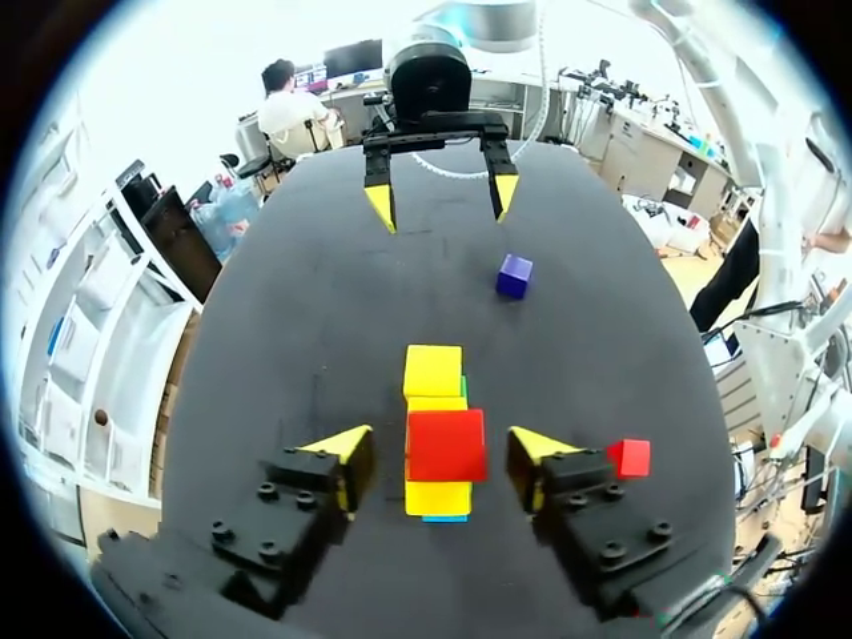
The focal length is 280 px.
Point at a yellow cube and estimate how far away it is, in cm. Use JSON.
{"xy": [433, 366], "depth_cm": 15.4}
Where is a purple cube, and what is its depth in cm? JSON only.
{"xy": [513, 278], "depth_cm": 27.2}
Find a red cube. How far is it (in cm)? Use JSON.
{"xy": [445, 451], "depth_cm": 10.6}
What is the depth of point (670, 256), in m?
1.471
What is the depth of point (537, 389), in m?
0.238
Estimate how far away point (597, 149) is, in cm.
183.0
